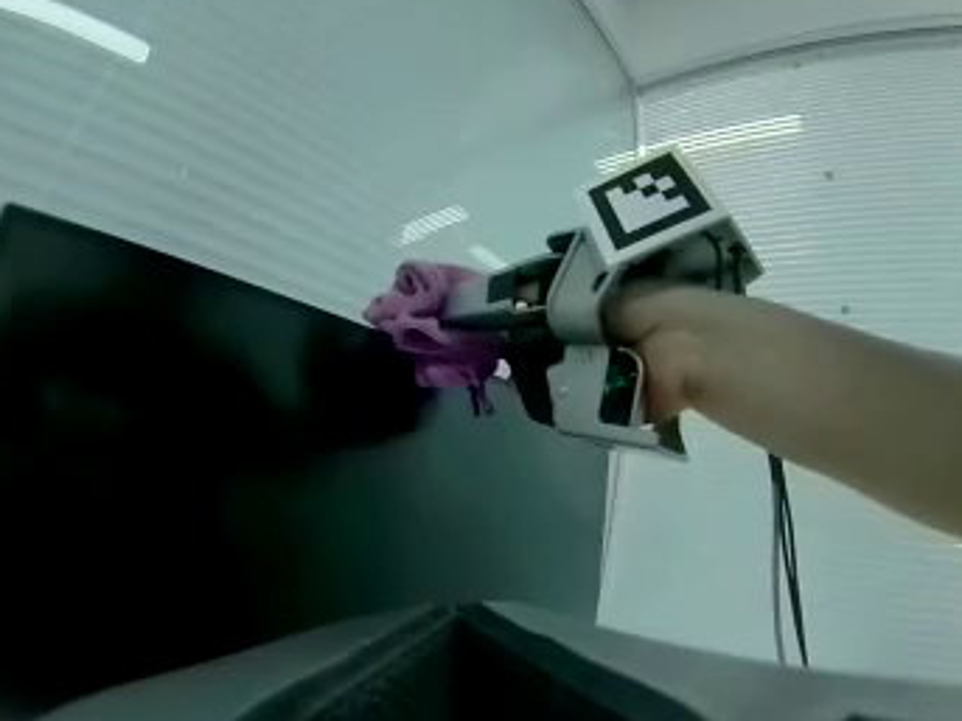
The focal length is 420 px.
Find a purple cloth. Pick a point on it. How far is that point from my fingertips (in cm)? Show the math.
Where the fingertips would meet: pixel (492, 601), depth ≈ 11.0 cm
Purple cloth: pixel (450, 357), depth ≈ 30.2 cm
Forward = object depth - fingertip depth = 30.2 - 11.0 = 19.2 cm
Right of the fingertips ≈ -1.7 cm
Down from the fingertips ≈ -8.9 cm
Total distance = √(forward² + right² + down²) = √(19.2² + (-1.7)² + (-8.9)²) = 21.2 cm
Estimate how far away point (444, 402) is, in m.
0.323
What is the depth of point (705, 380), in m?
0.192
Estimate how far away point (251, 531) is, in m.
0.210
